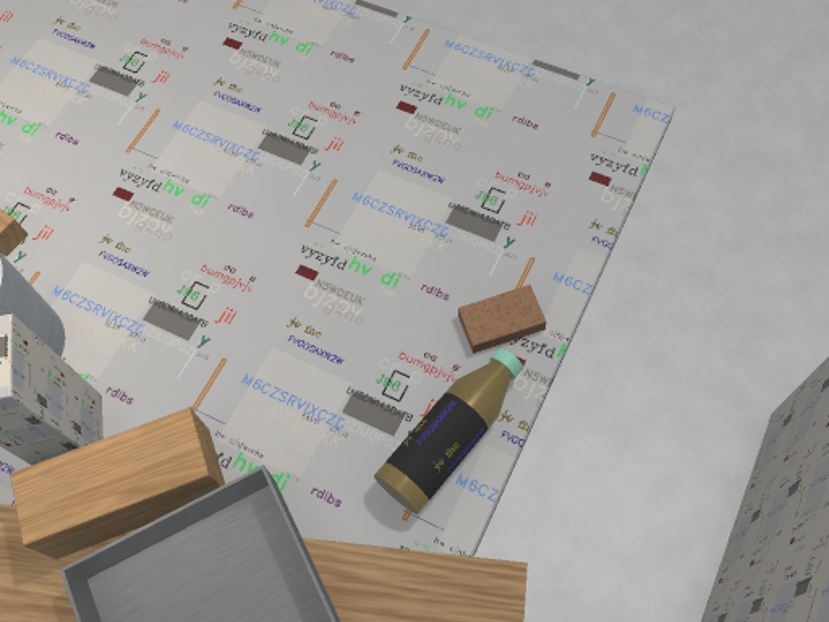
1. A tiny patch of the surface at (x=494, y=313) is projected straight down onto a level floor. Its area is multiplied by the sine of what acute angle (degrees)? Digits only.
90
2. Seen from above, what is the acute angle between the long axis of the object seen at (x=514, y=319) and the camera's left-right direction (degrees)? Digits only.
19
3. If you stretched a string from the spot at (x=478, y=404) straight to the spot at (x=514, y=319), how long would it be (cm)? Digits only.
10.8
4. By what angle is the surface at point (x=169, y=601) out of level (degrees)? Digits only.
0
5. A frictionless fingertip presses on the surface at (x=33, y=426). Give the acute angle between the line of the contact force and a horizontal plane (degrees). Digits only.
0
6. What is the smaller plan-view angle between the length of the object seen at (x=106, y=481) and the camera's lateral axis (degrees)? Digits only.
21
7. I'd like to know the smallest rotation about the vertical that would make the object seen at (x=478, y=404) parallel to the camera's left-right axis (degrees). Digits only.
50
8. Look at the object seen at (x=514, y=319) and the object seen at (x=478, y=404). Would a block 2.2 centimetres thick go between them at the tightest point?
No.
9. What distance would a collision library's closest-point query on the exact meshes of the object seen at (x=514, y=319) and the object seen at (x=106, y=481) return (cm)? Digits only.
26.5
